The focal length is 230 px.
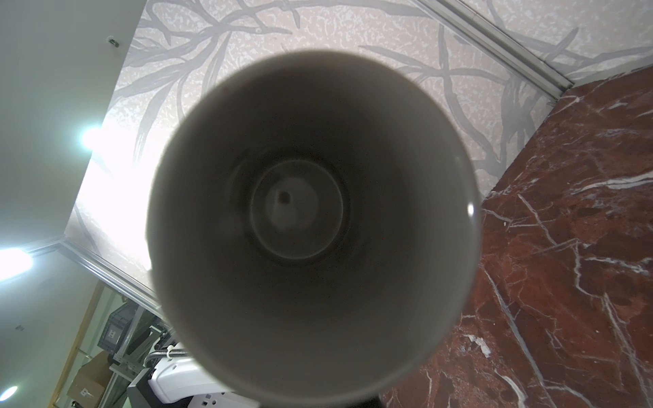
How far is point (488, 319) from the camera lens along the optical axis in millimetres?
364

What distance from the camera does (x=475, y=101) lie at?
0.551m

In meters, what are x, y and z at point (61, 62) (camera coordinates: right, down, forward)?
(-1.502, -0.794, 1.345)

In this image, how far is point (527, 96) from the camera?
0.538 m

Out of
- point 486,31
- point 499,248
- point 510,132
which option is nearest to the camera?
point 499,248

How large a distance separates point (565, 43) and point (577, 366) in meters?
0.531

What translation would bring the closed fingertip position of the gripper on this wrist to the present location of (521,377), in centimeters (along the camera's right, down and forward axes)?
(25.6, 15.0, 19.2)

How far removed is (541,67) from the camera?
19.59 inches

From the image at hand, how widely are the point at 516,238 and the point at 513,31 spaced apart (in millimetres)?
410

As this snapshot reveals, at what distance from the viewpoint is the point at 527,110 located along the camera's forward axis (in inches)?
21.40

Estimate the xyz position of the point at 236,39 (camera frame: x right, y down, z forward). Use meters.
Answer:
(-0.202, -0.387, 0.570)

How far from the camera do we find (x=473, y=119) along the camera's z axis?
1.832ft

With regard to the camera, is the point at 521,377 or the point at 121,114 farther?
the point at 121,114

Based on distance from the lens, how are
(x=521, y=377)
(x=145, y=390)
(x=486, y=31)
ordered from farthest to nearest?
(x=486, y=31) → (x=145, y=390) → (x=521, y=377)

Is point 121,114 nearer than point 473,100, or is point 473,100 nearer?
point 473,100

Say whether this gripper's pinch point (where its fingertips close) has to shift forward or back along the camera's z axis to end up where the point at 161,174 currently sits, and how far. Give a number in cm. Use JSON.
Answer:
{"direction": "back", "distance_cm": 4.0}

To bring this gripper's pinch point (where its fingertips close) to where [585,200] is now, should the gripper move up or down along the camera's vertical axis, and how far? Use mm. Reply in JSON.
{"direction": "up", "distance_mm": 58}

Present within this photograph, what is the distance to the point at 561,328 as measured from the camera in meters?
0.277

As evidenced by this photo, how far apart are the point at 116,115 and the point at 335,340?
2.714 feet

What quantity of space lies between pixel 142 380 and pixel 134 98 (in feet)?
2.057

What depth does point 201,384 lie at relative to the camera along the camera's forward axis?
31.9 cm

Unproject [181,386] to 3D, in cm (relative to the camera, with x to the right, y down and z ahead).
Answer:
(-19.3, 23.9, 32.4)

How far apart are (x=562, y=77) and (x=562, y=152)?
21.3 cm

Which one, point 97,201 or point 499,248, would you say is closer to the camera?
point 499,248

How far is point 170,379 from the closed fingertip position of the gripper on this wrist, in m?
0.355

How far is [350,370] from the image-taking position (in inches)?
2.40

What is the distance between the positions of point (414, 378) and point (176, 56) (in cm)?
87.4
